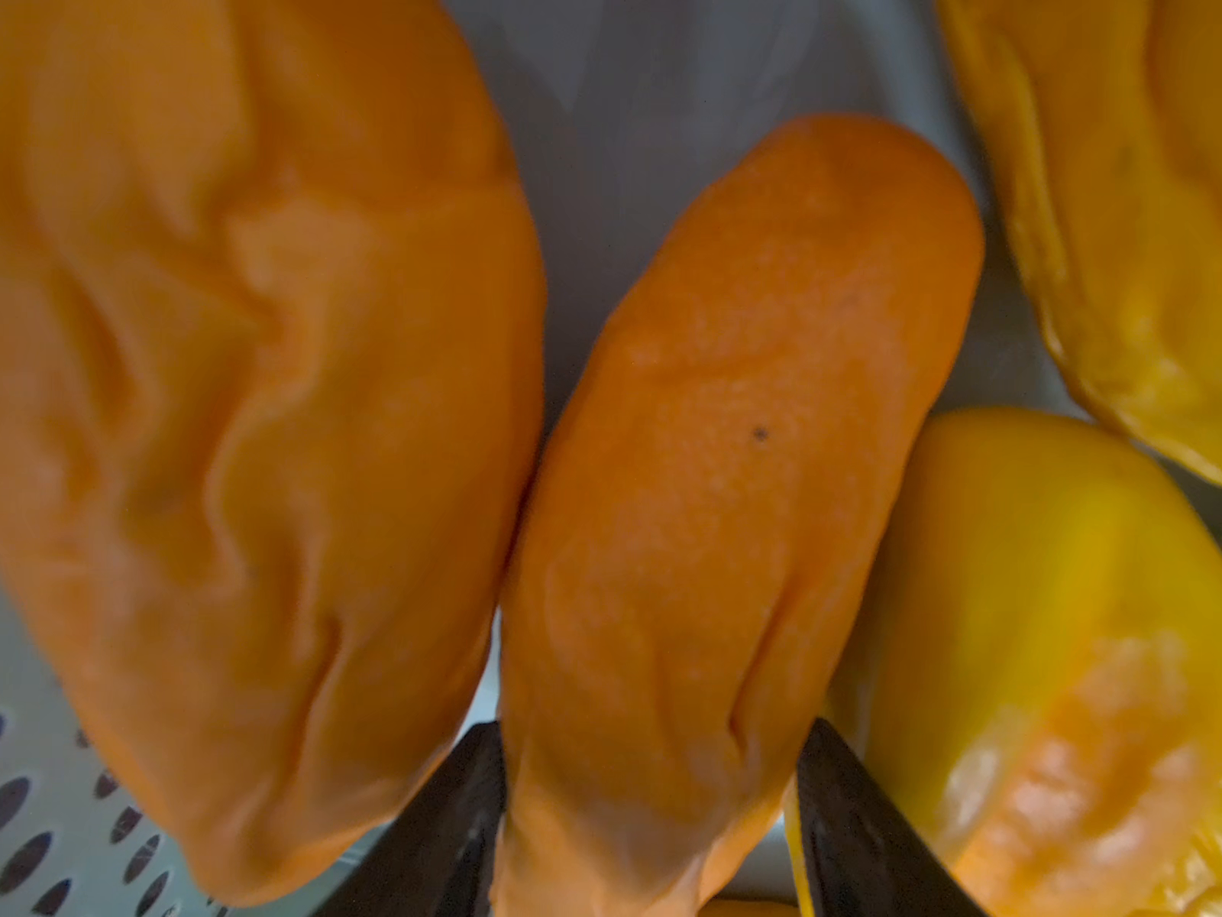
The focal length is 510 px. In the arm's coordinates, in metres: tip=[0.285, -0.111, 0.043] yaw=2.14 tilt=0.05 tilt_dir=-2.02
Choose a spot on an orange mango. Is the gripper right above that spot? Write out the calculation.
Orange mango: pixel (710, 476)
Going straight down, the gripper lands at: (648, 747)
Error right in the picture ≈ 0.008 m
Error up in the picture ≈ 0.059 m
Picture right, in the arm's axes = (cos(yaw), sin(yaw)) = (cos(2.14), sin(2.14)) = (-0.539, 0.842)
Picture up, in the arm's axes = (-sin(yaw), cos(yaw)) = (-0.842, -0.539)
Move = error right × picture right + error up × picture up = 0.008 × (-0.539, 0.842) + 0.059 × (-0.842, -0.539) = (-0.054, -0.025) m
Goal = tip + move = (0.285, -0.111) + (-0.054, -0.025) = (0.231, -0.136) m
Length of the move = √((-0.054)² + (-0.025)²) = 0.060 m
Lined up (within 0.02 m)? 0.060 ≥ 0.02, so no
